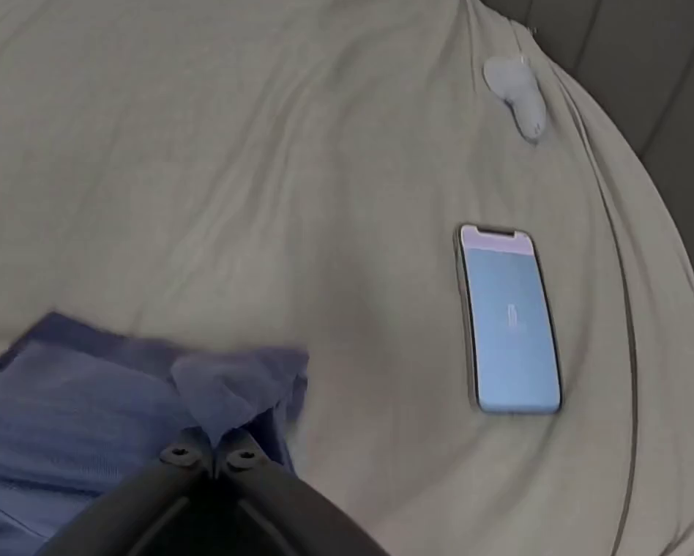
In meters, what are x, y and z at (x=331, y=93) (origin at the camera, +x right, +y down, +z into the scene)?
(-0.008, -0.183, 0.395)

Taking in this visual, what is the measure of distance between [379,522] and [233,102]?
0.368 meters

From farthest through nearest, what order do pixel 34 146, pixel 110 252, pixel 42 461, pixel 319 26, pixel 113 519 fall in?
1. pixel 319 26
2. pixel 34 146
3. pixel 110 252
4. pixel 42 461
5. pixel 113 519

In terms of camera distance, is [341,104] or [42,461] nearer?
[42,461]

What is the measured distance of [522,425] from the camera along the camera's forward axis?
0.823 ft

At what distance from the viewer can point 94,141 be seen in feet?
1.039

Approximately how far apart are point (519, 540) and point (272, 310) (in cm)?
21.2

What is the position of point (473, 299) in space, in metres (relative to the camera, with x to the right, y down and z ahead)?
(0.090, 0.015, 0.292)

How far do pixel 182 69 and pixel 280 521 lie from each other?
45.7cm

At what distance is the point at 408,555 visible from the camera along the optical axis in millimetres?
198

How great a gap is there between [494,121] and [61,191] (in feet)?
1.401

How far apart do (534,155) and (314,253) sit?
0.262 meters

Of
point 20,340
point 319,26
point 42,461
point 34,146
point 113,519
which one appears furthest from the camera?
point 319,26

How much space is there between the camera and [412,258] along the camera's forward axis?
0.997ft

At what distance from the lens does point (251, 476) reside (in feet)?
0.265

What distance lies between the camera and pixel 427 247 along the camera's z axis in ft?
1.023

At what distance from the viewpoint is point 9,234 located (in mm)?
248

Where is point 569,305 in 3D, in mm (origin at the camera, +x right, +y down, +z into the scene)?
(176, 22, 304)

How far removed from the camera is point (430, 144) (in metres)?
0.373

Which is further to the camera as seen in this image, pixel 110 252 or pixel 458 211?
pixel 458 211

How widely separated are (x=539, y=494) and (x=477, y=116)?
1.136 feet

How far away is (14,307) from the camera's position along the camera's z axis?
22.1 centimetres

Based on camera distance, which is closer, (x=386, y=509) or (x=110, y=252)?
(x=386, y=509)
